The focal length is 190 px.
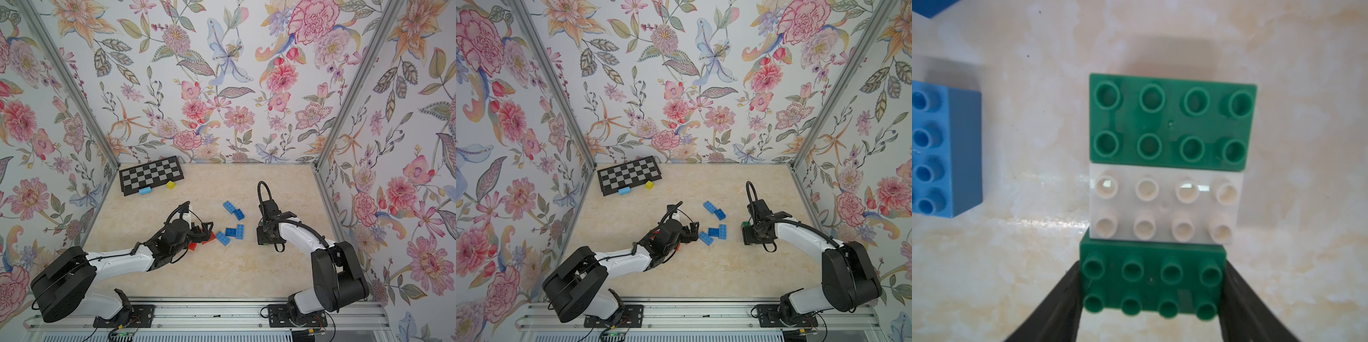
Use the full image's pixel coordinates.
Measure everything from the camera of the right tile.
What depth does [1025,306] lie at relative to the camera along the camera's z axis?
14.3 cm

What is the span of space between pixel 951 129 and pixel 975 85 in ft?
0.09

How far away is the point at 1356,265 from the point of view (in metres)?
0.13

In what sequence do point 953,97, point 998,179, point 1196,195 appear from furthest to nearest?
point 998,179 → point 953,97 → point 1196,195

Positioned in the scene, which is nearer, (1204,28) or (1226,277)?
(1226,277)

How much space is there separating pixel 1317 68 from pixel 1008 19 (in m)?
0.17

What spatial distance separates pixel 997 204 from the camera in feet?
0.41

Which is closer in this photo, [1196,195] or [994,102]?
[1196,195]

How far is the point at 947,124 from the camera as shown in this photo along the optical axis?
98 millimetres

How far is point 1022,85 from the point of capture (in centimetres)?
11.0

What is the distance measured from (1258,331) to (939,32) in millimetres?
189

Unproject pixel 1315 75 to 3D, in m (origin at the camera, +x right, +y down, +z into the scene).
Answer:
(0.101, -0.051, 0.103)

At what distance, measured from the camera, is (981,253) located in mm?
135

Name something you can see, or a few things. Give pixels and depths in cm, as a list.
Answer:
- white brick (1163,206): 8.0 cm
- green lego brick (1152,266): 8.3 cm

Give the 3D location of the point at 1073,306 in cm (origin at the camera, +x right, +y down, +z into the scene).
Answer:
(-2.7, 5.2, 8.2)

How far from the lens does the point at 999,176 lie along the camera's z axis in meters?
0.12

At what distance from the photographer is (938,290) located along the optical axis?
0.14 meters

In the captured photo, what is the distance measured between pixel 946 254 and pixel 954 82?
104 millimetres
